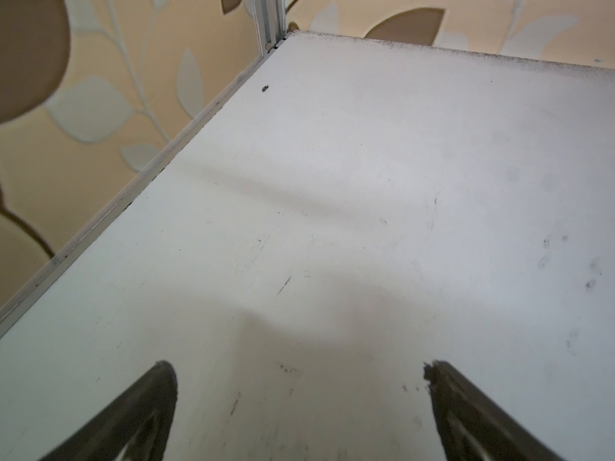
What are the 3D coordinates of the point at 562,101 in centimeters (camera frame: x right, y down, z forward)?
(25.0, -11.8, 25.5)

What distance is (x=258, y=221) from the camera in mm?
190

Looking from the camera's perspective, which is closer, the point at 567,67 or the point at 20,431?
the point at 20,431

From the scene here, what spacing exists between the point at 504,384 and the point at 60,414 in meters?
0.226

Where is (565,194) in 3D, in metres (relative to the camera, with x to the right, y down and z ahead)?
(0.191, -0.025, 0.192)

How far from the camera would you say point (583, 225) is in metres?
0.178

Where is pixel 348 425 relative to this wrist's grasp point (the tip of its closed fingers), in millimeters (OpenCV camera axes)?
(22, 37, 29)

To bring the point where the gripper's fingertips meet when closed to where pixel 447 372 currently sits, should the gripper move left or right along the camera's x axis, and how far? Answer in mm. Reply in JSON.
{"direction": "right", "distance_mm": 48}

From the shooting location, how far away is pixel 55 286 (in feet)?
0.552

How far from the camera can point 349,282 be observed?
0.162 m

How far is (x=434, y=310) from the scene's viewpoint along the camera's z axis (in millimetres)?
151

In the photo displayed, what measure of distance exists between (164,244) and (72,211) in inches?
5.21

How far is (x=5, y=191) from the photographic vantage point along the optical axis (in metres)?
0.191

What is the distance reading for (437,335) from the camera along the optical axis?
143 millimetres

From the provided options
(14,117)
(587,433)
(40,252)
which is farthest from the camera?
(40,252)

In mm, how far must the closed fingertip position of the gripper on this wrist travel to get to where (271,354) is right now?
52

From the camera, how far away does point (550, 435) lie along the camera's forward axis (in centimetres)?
11.9

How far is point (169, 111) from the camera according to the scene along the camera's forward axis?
0.302 metres

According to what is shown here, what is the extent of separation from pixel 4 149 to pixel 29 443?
185 millimetres

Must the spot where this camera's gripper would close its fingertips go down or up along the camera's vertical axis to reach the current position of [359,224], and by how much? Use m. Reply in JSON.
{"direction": "up", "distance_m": 0.054}

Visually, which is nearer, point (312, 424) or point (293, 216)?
point (312, 424)

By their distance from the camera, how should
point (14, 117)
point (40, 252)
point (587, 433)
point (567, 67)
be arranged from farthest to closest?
point (567, 67) → point (40, 252) → point (14, 117) → point (587, 433)

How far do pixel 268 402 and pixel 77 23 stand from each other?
297mm

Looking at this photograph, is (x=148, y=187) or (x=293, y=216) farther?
(x=148, y=187)

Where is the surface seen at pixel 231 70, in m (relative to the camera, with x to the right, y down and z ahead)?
(-0.114, -0.221, 0.379)

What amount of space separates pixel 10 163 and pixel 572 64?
21.52 inches

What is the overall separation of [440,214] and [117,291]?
0.740 ft
